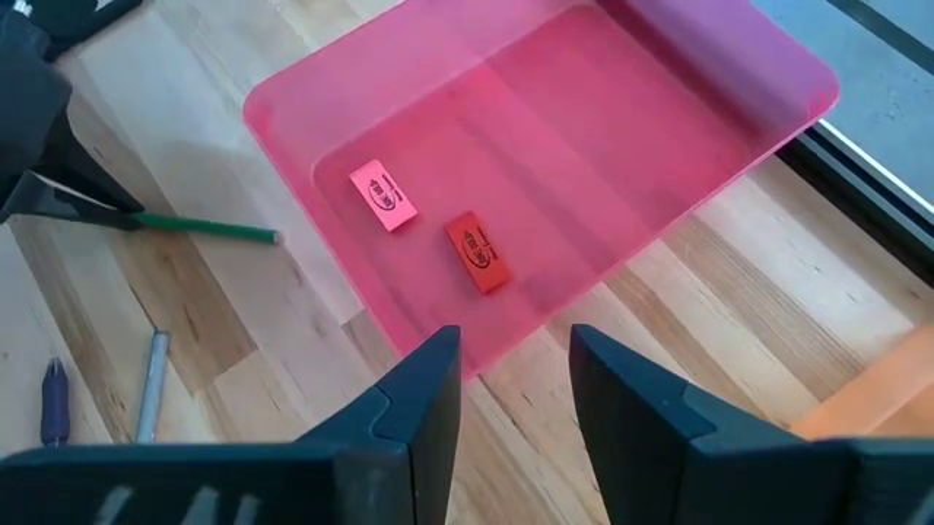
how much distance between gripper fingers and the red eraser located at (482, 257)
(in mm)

167 millimeters

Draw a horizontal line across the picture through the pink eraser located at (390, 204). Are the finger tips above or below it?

below

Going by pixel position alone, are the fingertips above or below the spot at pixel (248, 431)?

above

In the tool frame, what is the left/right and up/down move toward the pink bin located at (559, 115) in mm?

right by 44 millimeters, then up by 37 millimeters

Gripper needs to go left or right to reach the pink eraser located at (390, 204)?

left

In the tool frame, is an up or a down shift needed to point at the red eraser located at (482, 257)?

down

